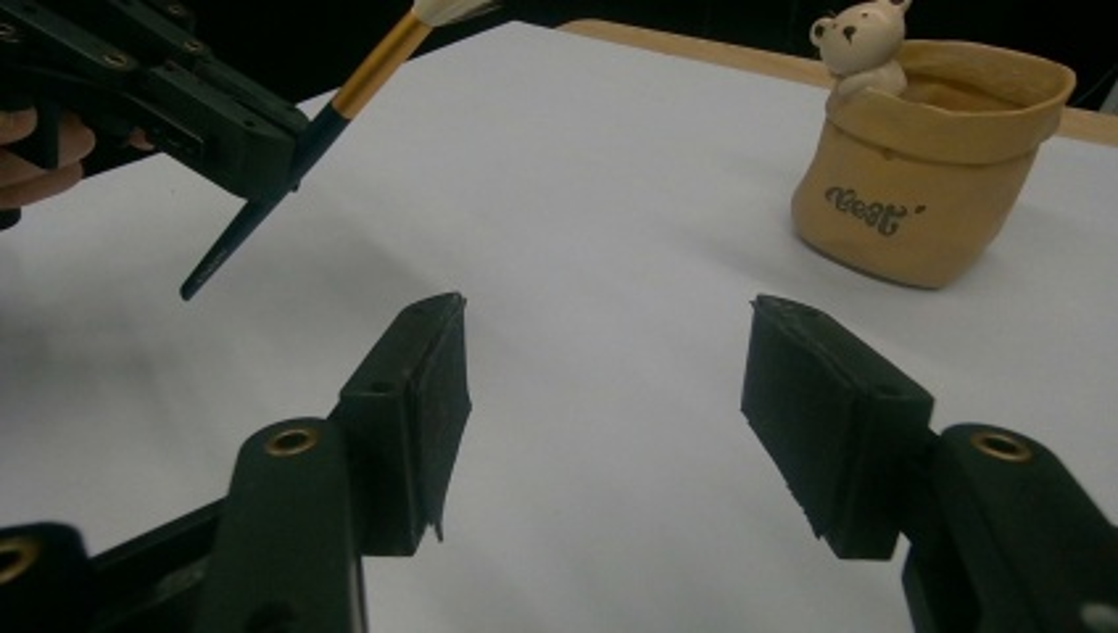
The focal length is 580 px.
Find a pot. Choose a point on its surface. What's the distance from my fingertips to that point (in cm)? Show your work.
Where the fingertips would meet: pixel (603, 349), depth ≈ 11.2 cm
Pot: pixel (924, 185), depth ≈ 21.1 cm
Forward = object depth - fingertip depth = 21.1 - 11.2 = 9.9 cm
Right of the fingertips ≈ 12.7 cm
Down from the fingertips ≈ -5.5 cm
Straight-line distance = √(forward² + right² + down²) = √(9.9² + 12.7² + (-5.5)²) = 17.0 cm
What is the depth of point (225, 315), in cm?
27.7
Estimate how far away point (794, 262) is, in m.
0.26
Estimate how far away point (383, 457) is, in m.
0.07
